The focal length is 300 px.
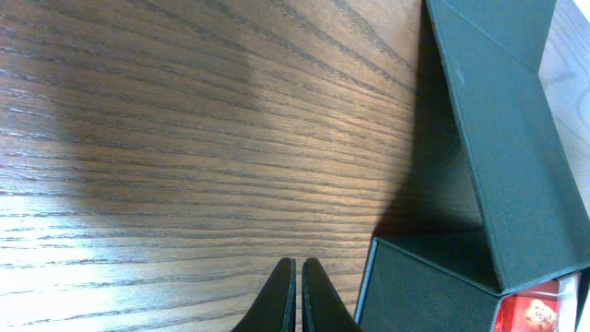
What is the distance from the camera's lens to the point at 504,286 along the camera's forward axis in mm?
140

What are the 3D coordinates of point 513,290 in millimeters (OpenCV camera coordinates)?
(106, 60, 145)

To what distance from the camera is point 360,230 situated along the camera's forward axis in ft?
0.658

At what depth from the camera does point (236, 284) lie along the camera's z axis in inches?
6.10

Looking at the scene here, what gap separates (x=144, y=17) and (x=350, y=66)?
10.6cm

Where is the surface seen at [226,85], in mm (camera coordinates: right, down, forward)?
(-32, -36, 134)

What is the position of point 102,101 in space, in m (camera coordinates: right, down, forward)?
(-0.072, -0.024, 0.109)

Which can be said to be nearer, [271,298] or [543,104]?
[271,298]

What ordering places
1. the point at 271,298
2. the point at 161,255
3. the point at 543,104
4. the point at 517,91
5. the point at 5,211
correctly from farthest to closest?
the point at 543,104, the point at 517,91, the point at 161,255, the point at 5,211, the point at 271,298

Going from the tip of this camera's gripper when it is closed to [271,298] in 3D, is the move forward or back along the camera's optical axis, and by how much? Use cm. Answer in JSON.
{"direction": "back", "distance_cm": 2.9}

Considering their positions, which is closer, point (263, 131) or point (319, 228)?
point (263, 131)

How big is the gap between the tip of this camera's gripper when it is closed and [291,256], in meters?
0.079

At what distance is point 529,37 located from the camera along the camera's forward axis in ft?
0.913

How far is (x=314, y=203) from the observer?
17.4 centimetres

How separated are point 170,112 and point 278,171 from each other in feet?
0.198

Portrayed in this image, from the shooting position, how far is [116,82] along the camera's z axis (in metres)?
0.111

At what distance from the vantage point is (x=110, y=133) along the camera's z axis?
112 millimetres

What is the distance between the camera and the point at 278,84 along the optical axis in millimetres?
148

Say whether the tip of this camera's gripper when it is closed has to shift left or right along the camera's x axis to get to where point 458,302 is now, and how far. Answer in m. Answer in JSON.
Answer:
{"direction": "right", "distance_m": 0.087}

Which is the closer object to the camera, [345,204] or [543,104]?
[345,204]

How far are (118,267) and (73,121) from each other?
0.199ft

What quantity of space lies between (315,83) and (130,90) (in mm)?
88

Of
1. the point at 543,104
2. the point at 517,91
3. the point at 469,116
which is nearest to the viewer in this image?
the point at 469,116

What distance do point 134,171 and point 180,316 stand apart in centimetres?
7.3

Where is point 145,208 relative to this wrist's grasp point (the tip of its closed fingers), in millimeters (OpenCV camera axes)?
(-63, -16, 29)

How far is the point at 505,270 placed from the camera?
145 millimetres
